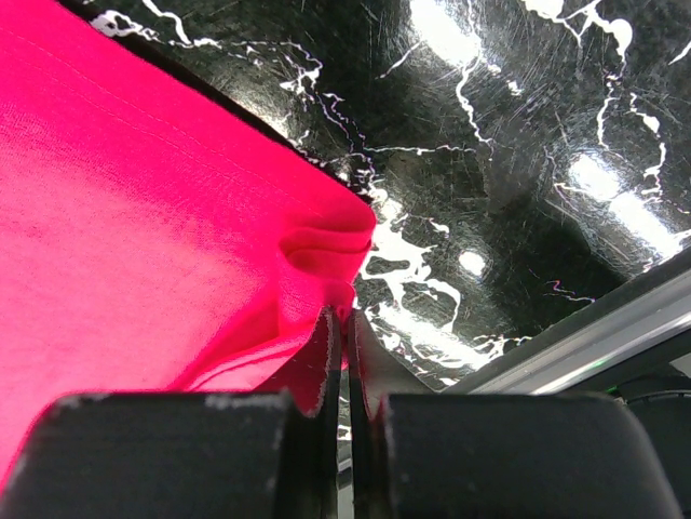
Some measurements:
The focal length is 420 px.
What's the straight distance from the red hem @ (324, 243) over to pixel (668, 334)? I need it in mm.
177 millimeters

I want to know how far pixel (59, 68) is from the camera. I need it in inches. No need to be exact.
5 inches

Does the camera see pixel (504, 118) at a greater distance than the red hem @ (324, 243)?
Nope

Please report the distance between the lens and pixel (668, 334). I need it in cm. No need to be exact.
20 centimeters

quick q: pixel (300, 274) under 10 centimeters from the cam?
Nope

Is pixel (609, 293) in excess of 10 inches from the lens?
Nope

